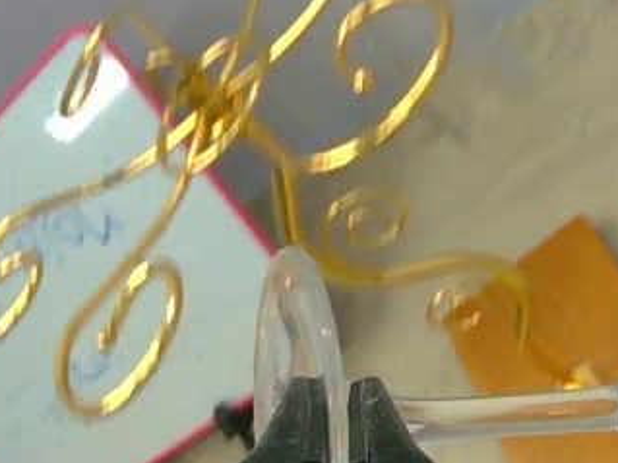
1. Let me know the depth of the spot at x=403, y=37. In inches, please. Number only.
29.0
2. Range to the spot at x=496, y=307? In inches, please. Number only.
21.9
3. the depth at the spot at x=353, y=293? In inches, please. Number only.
27.1
